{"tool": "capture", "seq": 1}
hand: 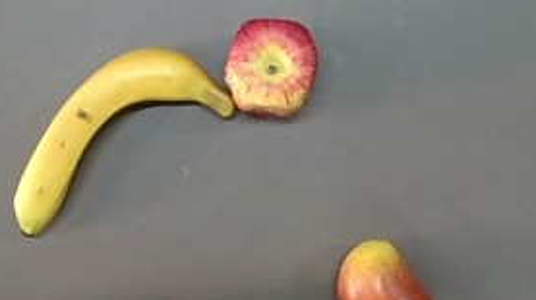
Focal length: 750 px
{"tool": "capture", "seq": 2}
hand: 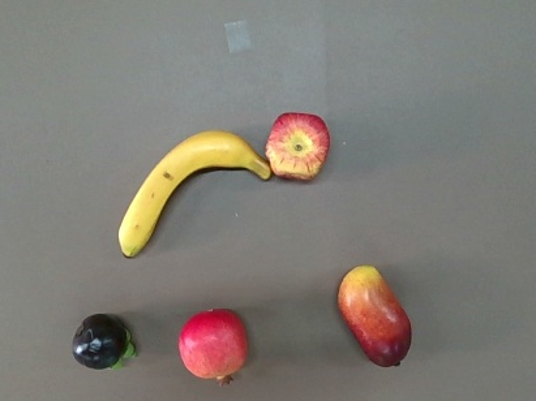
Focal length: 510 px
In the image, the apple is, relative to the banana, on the right.
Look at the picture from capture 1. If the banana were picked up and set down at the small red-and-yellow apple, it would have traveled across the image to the right.
